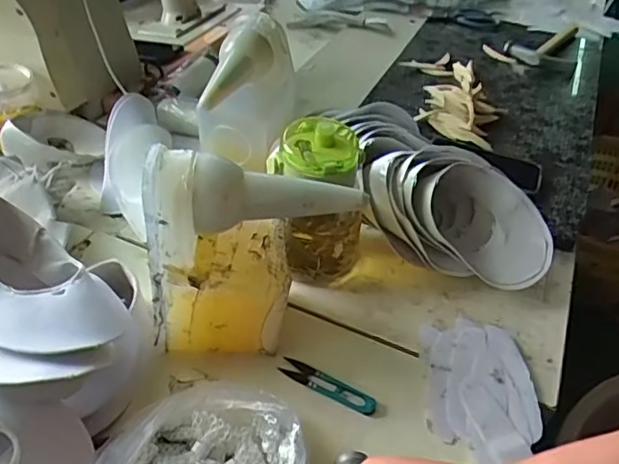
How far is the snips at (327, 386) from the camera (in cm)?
55.2
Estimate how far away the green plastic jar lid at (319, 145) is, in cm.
59.9
